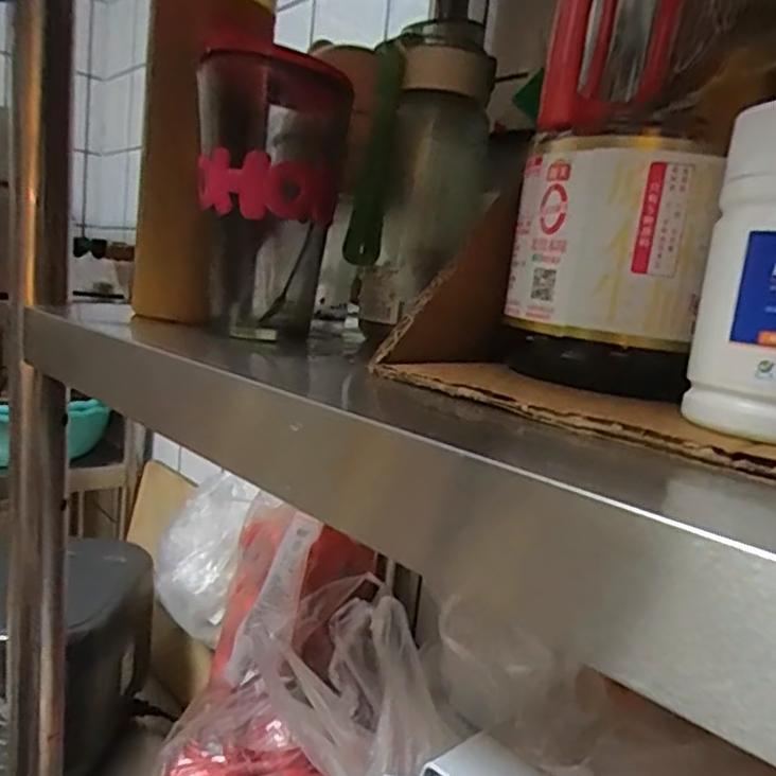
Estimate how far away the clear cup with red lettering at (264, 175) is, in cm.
40.8
